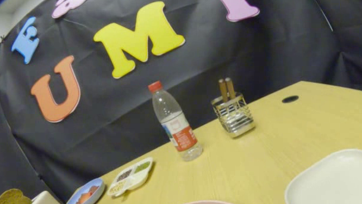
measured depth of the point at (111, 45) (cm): 81.9
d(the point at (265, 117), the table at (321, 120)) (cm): 19.0
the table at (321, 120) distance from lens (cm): 32.8
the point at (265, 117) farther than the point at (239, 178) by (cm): 22.3
